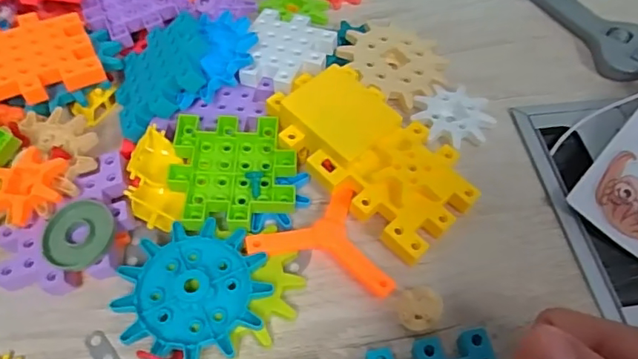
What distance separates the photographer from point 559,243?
0.985 feet

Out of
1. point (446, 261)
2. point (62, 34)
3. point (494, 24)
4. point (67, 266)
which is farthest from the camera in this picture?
point (494, 24)

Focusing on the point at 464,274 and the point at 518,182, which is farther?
the point at 518,182

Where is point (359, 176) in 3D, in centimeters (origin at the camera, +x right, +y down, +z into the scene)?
(2.3, -0.2, 30.3)

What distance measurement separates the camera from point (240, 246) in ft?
0.922

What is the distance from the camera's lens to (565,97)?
0.359 metres

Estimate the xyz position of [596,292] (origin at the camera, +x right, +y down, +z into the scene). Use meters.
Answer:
(0.147, 0.060, 0.282)

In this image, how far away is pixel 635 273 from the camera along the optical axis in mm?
287

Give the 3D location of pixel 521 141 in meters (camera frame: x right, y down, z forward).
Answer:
(0.128, -0.024, 0.338)

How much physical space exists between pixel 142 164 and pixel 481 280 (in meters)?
0.201

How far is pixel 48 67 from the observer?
1.066 feet

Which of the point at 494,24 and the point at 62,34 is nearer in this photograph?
the point at 62,34

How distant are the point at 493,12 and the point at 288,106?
0.640 feet

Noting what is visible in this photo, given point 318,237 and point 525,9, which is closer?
point 318,237

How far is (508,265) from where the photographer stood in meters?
0.294

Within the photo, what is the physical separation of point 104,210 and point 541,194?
0.808 feet

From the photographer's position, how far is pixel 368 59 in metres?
0.361

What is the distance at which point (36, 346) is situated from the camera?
0.874 ft

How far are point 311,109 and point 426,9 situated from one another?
0.514 ft

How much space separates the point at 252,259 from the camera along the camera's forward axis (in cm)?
27.6

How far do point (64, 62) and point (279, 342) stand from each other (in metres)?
0.213

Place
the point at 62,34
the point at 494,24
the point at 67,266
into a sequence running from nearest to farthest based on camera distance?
the point at 67,266
the point at 62,34
the point at 494,24

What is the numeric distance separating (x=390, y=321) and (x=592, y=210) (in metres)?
0.133
